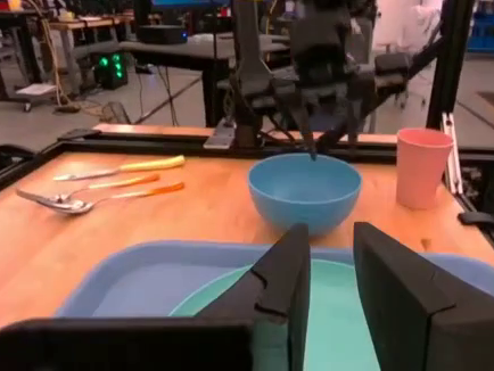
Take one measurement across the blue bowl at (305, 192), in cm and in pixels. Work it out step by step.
Actual size: about 13.7 cm
Edge pixels: (249, 185), (355, 200)
Size in the image = sqrt((355 - 249)^2 + (200 - 185)^2) = 107 px
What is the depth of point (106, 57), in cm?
407.3
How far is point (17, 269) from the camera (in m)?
0.400
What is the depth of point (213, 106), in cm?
105.6
